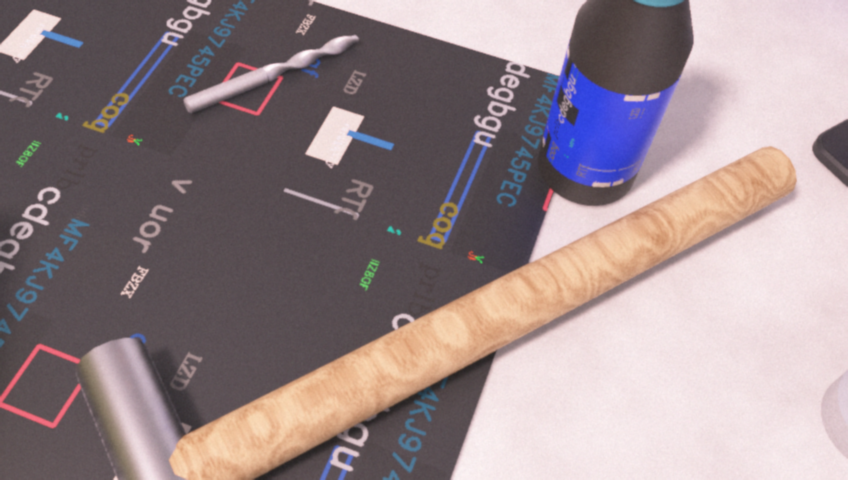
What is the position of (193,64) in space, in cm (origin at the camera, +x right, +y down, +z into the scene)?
(-11.6, -8.8, 42.2)

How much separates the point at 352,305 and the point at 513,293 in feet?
0.227

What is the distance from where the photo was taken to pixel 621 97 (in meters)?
0.327

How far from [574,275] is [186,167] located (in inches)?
7.22

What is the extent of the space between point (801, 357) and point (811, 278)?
0.042 m

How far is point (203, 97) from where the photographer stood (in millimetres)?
401

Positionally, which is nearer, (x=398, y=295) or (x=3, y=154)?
(x=398, y=295)

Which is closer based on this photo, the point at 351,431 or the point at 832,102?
the point at 351,431

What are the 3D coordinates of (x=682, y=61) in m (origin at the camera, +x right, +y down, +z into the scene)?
(0.098, -0.068, 0.319)

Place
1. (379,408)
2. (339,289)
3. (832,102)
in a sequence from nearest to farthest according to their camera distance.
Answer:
(379,408) → (339,289) → (832,102)

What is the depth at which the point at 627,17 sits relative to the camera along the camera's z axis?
306 millimetres

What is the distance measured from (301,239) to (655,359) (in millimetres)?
160

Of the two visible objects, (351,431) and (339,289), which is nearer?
(351,431)

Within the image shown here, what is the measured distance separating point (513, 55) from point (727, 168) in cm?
12.9

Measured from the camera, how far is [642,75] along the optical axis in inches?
12.45

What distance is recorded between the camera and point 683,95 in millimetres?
433

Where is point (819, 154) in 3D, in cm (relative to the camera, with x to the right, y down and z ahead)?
(19.3, -4.2, 41.0)

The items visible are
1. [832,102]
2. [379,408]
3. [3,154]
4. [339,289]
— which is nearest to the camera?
[379,408]

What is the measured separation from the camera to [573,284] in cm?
33.6

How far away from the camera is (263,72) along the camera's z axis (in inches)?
16.19

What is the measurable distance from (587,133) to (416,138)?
0.296ft

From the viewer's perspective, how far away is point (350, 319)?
34.8cm

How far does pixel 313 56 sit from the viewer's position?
0.423 metres
